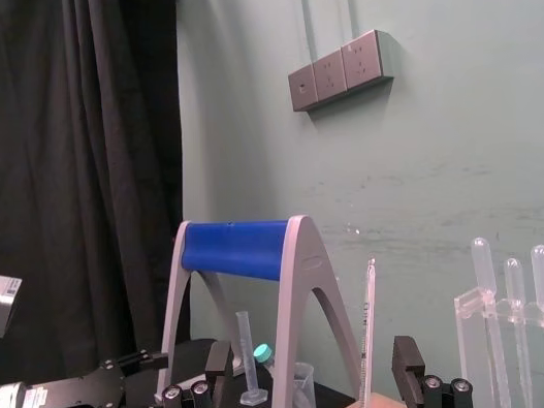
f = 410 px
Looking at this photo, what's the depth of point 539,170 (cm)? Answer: Roughly 57.2 centimeters from the viewpoint.
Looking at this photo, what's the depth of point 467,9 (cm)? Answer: Roughly 63.1 centimeters from the viewpoint.
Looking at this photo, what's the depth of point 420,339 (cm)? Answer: Roughly 77.1 centimeters from the viewpoint.
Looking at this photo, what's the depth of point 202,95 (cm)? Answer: Roughly 136.0 centimeters from the viewpoint.
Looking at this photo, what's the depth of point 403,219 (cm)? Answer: Roughly 77.8 centimeters from the viewpoint.
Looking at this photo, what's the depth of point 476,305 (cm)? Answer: Roughly 34.8 centimeters from the viewpoint.
